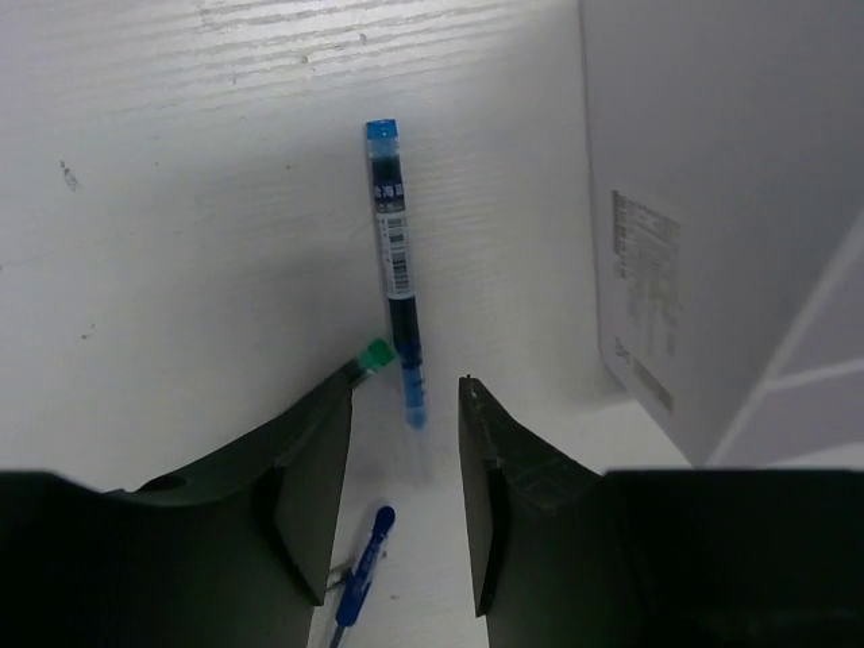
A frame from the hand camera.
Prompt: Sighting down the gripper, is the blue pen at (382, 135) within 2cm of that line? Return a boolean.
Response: false

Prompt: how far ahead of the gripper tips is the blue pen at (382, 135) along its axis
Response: 6.7cm

